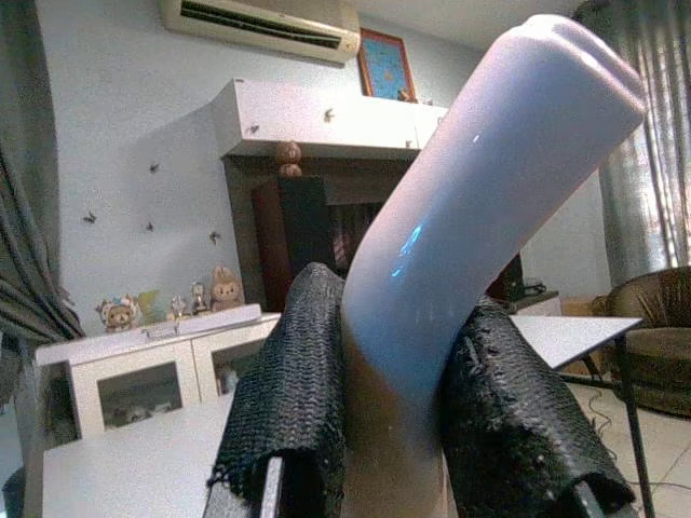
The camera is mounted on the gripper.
(1) For this image, determine the depth of the surface at (551, 168).
Solution: ~0.065 metres
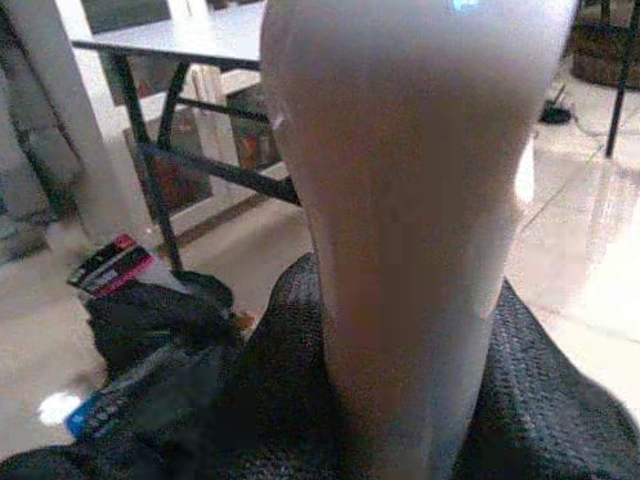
(2) For this image, determine the depth of the surface at (450, 406).
Solution: ~0.060 metres
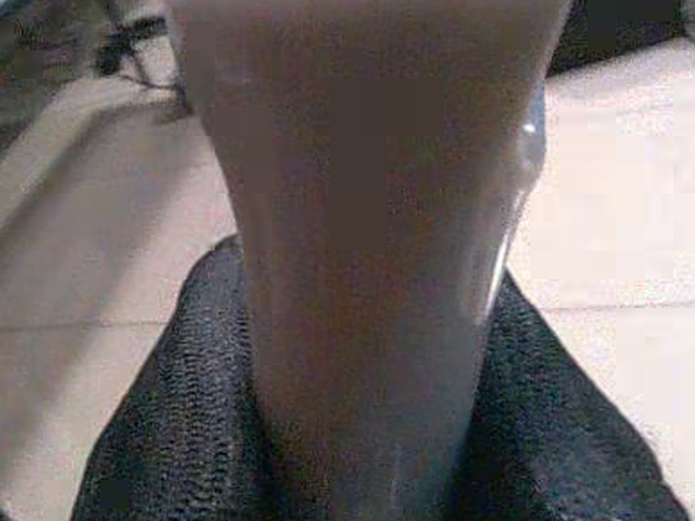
(3) For this image, determine the depth of the surface at (611, 423).
Solution: ~0.066 metres
